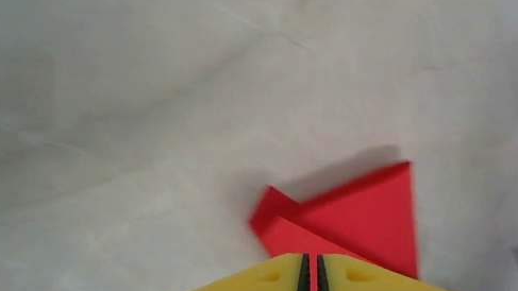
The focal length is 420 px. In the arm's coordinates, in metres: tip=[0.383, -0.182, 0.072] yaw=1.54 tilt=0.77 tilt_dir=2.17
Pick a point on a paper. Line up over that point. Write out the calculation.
Paper: at (364, 212)
Spot straight below the gripper: (207, 221)
Gap right in the picture ≈ 0.067 m
Gap up in the picture ≈ -0.007 m (as if seen from straight overhead; perspective puts the point's pixel above the landing spot)
Picture right, in the arm's axes = (cos(yaw), sin(yaw)) = (cos(1.54), sin(1.54)) = (0.031, 1.000)
Picture up, in the arm's axes = (-sin(yaw), cos(yaw)) = (-1.000, 0.031)
Move = gap right · picture right + gap up · picture up = 0.067 · (0.031, 1.000) + (-0.007) · (-1.000, 0.031) = (0.009, 0.067) m
New position = tip + move = (0.383, -0.182) + (0.009, 0.067) = (0.392, -0.115) m
Length of the move = √(0.009² + 0.067²) = 0.068 m
Lined up to begin with (within 0.02 m)? 0.068 ≥ 0.02, so no
